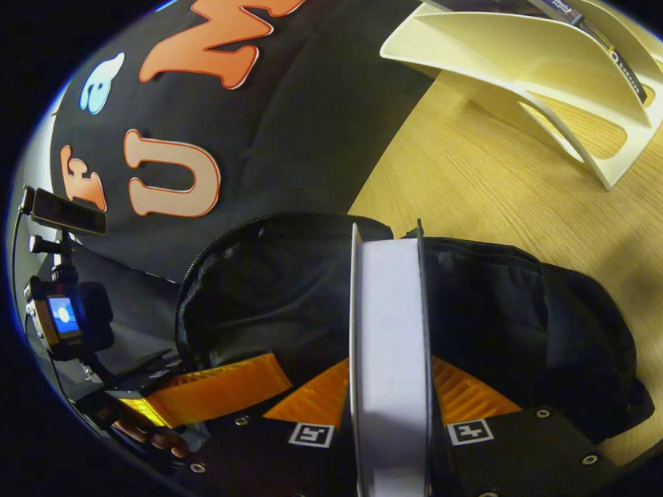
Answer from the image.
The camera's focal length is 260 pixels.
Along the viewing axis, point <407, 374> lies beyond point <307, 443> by 1.3 inches.
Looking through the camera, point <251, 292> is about 5.3 inches away.
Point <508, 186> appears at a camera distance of 8.6 inches.
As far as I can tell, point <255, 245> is 5.2 inches from the camera.
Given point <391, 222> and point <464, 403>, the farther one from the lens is point <391, 222>.
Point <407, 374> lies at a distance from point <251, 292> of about 3.6 inches.
